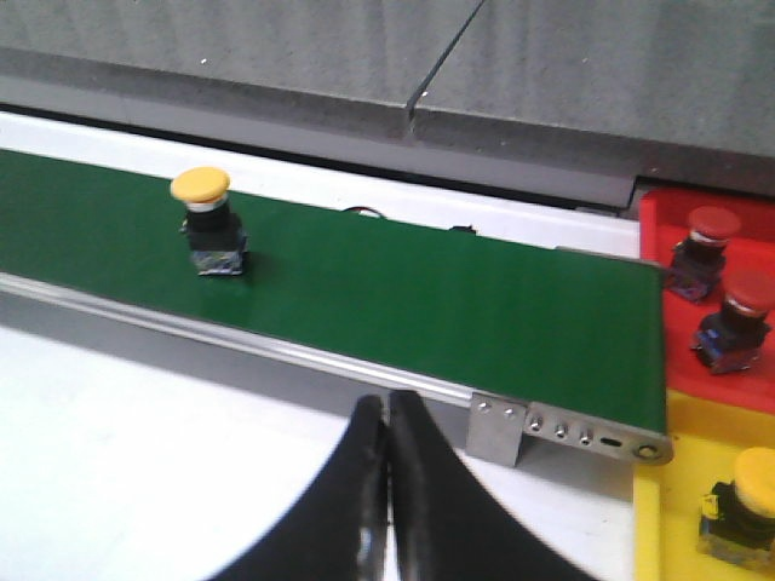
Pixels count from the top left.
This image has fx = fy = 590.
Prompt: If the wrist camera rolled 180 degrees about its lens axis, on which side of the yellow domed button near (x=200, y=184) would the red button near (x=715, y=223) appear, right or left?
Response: left

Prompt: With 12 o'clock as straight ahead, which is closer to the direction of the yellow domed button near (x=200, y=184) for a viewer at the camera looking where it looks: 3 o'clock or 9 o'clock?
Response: 9 o'clock

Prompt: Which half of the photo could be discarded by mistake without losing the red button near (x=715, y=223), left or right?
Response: left

